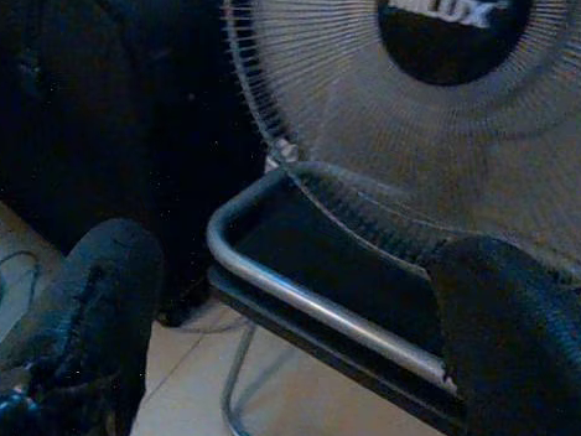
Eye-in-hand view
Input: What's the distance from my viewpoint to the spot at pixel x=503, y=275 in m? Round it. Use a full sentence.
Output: Along the camera's viewing axis, the spot at pixel x=503, y=275 is 0.08 meters out.
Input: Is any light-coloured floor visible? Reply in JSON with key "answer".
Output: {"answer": "yes"}
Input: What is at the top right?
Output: It is a fan with a round wire grille.
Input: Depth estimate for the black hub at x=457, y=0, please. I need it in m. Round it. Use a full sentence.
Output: The depth of the black hub at x=457, y=0 is 0.28 meters.
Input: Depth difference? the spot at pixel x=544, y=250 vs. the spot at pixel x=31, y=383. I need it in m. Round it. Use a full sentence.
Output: Subtracting the depth of the spot at pixel x=31, y=383 from that of the spot at pixel x=544, y=250 gives 0.30 meters.
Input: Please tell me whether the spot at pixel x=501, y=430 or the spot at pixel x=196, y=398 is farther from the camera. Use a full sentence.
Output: Of the two, the spot at pixel x=501, y=430 and the spot at pixel x=196, y=398, the farther is the spot at pixel x=196, y=398.
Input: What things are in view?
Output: There is a fan, a black seat or stand with a metal tube frame, a large dark object behind, some cord, a pale tiled floor and two dark gripper fingers.
